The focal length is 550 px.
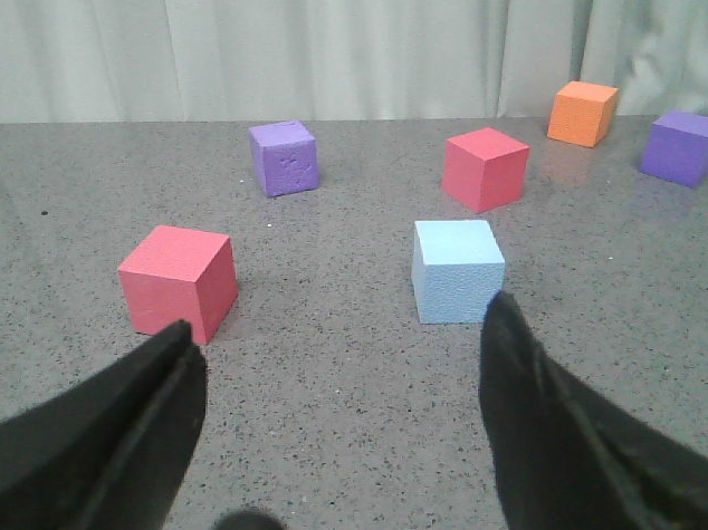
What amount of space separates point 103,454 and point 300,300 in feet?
1.23

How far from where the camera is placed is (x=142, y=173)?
0.64 m

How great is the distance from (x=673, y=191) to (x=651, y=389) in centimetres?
31.2

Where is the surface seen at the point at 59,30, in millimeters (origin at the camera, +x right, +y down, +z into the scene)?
(-377, -300, 695)

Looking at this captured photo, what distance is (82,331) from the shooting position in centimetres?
42.5

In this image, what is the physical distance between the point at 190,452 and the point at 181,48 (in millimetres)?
709

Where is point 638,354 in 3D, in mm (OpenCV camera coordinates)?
(206, 64, 403)

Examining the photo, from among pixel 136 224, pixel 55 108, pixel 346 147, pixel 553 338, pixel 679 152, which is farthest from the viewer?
pixel 55 108

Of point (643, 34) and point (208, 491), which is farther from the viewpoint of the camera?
point (643, 34)

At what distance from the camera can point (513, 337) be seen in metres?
0.10

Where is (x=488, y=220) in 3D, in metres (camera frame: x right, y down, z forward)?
(0.136, -0.045, 0.553)

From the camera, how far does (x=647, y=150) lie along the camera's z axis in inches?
24.33

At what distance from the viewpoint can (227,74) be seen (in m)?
0.73

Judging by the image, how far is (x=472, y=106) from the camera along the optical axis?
0.77 m

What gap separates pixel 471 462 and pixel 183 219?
1.210 ft

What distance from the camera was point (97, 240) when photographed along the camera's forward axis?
1.725ft

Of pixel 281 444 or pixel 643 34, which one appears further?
pixel 643 34

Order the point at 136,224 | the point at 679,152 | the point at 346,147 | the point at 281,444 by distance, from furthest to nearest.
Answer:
the point at 346,147 → the point at 679,152 → the point at 136,224 → the point at 281,444

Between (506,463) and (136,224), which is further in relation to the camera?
(136,224)

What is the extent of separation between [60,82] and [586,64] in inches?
27.83

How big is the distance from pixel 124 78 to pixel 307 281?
1.499 ft

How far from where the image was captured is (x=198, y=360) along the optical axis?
10.7cm

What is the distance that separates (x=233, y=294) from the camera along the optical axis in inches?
17.69
